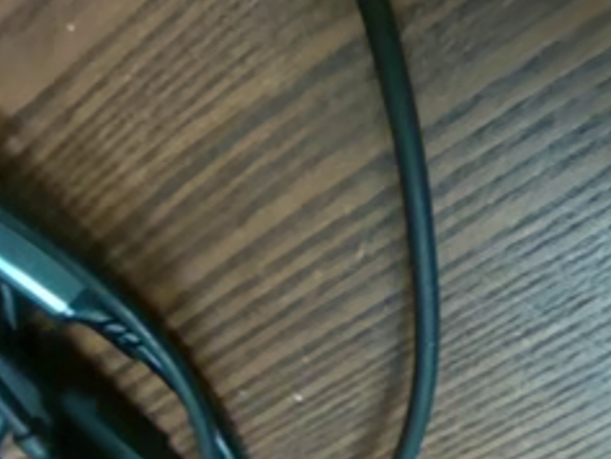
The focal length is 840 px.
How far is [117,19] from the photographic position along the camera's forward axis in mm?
127

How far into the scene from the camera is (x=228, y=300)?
0.147m

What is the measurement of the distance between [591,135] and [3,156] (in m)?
0.091

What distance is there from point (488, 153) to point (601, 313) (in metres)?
0.035

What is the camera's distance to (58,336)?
15.8 centimetres

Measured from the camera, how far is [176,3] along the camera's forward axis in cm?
12.4

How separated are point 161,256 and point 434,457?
62 mm

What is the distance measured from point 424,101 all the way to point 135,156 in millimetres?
46

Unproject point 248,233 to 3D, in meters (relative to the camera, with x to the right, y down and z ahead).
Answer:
(-0.008, 0.001, 0.140)

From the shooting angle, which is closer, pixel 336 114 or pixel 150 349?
pixel 336 114

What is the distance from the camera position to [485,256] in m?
0.133

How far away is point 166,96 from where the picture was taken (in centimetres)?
13.1

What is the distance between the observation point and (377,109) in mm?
125

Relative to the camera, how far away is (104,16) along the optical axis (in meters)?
0.127

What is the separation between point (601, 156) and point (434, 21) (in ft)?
0.105

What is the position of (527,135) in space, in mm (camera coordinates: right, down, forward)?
(33, -14, 122)

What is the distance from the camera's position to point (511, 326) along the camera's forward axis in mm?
139

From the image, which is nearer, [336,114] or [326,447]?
[336,114]

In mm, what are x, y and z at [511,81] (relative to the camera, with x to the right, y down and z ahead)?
(30, -22, 119)

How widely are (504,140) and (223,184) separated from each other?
45 millimetres

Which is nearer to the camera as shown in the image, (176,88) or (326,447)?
(176,88)
